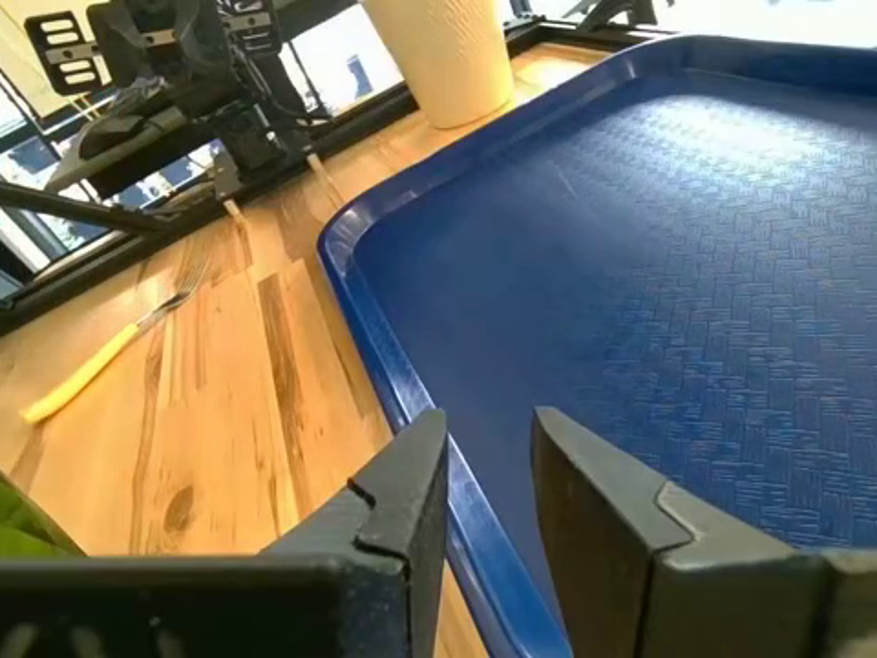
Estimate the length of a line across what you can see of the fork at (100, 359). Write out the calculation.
Actual size ≈ 21.0 cm
Endpoints: (33, 423), (207, 261)
Apparent size = √((207 - 33)² + (423 - 261)²) = 238 px
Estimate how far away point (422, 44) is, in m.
0.542
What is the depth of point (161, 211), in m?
0.713
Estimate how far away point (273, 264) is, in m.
0.522
